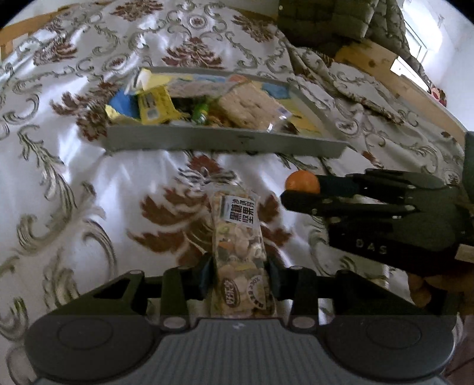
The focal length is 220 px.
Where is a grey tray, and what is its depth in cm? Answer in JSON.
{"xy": [225, 140], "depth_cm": 26.4}
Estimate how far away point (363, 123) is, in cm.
41.9
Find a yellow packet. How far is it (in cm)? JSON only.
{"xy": [155, 103], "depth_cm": 28.1}
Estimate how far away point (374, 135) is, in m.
0.401
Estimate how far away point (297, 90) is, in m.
0.439
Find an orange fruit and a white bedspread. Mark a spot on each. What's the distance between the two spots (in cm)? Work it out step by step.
Orange fruit: pixel (302, 182), depth ≈ 18.9 cm
White bedspread: pixel (74, 177), depth ≈ 17.5 cm
Offset in the image plane ≈ 22.3 cm
Depth offset = 18.9 - 17.5 = 1.4 cm
Total distance = sqrt(offset in the image plane^2 + depth offset^2) = sqrt(22.3^2 + 1.4^2) = 22.3 cm
